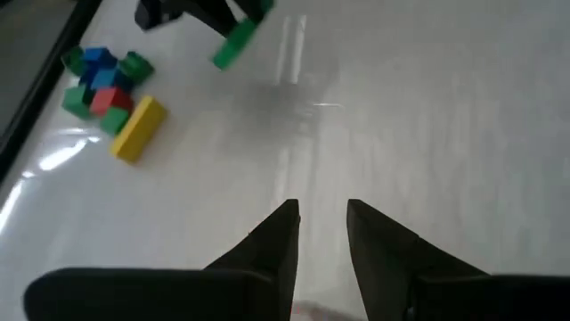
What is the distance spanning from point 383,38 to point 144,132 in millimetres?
294

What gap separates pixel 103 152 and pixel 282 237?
0.352 metres

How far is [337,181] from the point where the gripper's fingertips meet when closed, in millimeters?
165

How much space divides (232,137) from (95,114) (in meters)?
0.195

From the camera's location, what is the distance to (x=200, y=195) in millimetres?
295

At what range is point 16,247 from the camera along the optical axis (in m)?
0.318

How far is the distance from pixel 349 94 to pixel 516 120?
0.503 feet

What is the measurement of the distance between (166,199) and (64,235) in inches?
4.84

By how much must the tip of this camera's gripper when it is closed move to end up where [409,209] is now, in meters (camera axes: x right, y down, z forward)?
(0.094, 0.020, 0.137)

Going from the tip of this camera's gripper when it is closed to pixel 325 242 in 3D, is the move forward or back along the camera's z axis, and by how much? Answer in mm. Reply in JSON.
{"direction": "forward", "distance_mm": 141}

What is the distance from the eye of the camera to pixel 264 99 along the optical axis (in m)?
0.329

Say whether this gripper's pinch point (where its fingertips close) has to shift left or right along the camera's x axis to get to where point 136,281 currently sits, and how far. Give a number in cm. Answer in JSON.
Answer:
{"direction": "left", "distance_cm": 2.9}

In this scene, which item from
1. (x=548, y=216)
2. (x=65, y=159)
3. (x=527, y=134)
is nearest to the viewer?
(x=548, y=216)

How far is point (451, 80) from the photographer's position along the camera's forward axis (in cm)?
28.9

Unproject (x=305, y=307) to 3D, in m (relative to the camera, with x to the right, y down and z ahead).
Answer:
(0.014, 0.117, 0.234)

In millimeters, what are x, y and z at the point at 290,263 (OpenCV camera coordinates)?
(1, 29, 84)

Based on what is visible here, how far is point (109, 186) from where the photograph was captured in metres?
0.324

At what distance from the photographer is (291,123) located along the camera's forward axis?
0.309 metres

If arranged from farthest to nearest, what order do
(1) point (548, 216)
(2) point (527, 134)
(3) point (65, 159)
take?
(3) point (65, 159), (2) point (527, 134), (1) point (548, 216)

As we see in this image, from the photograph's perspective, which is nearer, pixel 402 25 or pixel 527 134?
pixel 527 134

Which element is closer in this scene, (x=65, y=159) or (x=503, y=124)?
(x=503, y=124)

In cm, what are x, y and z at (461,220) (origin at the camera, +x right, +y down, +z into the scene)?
(14.2, 4.7, 23.4)

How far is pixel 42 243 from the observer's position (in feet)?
1.026

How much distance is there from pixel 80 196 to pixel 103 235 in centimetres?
6.4

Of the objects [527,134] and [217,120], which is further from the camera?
[217,120]

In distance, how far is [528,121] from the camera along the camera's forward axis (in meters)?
0.255

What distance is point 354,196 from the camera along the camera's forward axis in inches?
10.30
